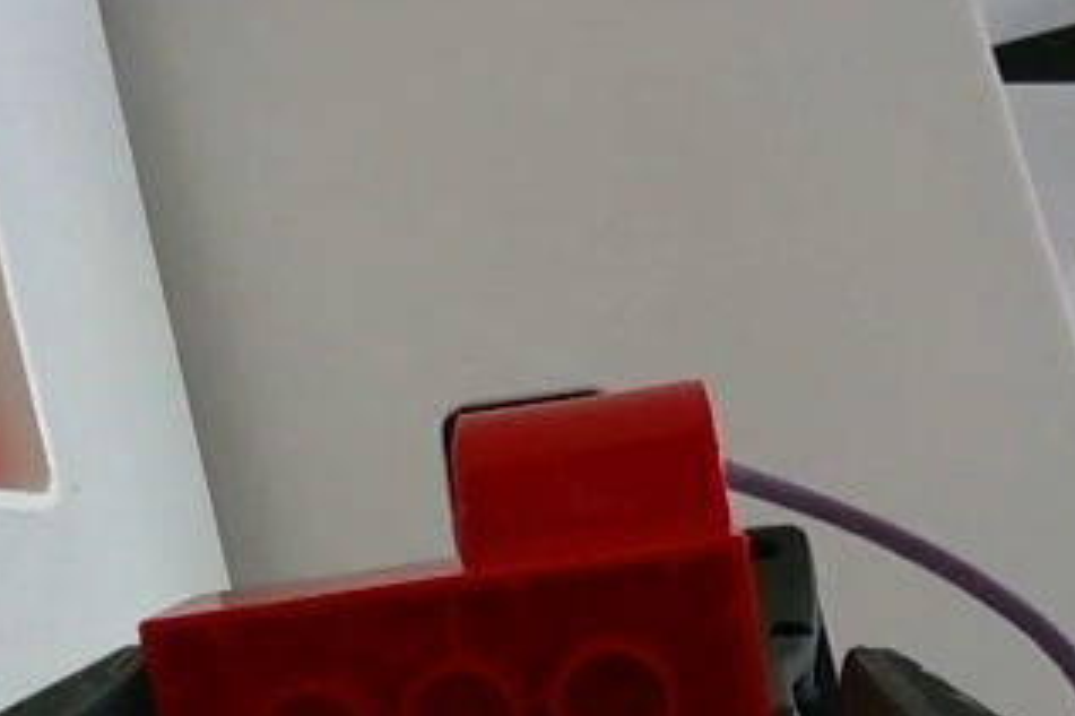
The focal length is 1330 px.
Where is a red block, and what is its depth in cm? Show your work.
Location: (551, 714)
Edges: (158, 702), (757, 621)
Apparent size = √((757 − 158)² + (702 − 621)²) = 604 px
Physical size ≈ 6.0 cm
Depth = focal length × physical size ÷ apparent size = 1330 × 6.0 ÷ 604 = 13.2 cm
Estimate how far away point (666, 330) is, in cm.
82.8
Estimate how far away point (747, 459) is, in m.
0.818
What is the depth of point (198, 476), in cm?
79.4
